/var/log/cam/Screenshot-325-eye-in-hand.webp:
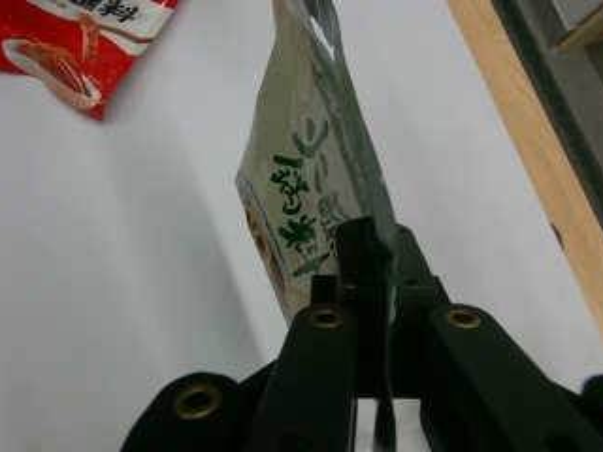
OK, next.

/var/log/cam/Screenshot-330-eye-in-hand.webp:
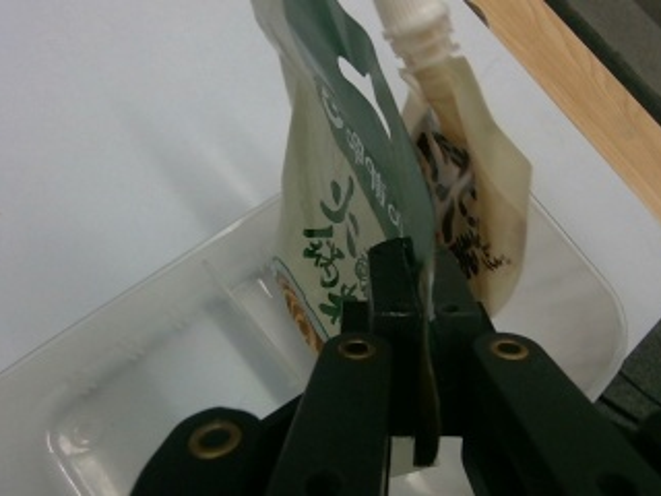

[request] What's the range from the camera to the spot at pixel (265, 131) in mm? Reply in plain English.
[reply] Approximately 275 millimetres.
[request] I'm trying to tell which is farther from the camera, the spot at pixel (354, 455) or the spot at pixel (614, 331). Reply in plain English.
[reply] The spot at pixel (614, 331) is further.
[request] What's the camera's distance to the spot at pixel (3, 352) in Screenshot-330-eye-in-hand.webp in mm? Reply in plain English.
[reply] It's roughly 224 millimetres from the lens.
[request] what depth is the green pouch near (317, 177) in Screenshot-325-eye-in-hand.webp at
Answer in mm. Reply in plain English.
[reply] About 119 millimetres.
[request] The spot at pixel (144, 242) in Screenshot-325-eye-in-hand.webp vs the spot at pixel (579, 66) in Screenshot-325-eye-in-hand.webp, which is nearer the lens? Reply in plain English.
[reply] The closer one is the spot at pixel (144, 242) in Screenshot-325-eye-in-hand.webp.
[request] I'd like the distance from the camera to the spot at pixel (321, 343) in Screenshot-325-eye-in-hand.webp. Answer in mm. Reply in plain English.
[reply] Depth: 65 millimetres.
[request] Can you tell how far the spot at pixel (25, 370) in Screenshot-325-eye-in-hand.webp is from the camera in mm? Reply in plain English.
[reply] Roughly 278 millimetres.
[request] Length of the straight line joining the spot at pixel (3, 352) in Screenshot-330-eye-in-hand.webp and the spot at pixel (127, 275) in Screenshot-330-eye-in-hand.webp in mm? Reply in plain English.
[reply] About 63 millimetres, straight-line.
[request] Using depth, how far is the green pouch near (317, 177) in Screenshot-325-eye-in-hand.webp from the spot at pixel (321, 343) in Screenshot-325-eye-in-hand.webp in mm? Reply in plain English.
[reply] Estimated: 63 millimetres.
